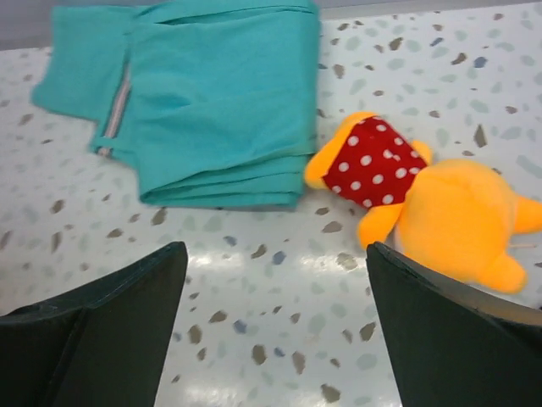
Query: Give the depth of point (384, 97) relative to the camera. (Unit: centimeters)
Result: 37.9 cm
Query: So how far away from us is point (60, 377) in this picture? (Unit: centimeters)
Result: 6.5 cm
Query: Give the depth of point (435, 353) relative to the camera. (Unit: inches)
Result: 3.3 in
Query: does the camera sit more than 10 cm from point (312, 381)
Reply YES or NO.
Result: YES
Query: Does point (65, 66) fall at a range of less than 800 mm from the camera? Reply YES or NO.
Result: YES
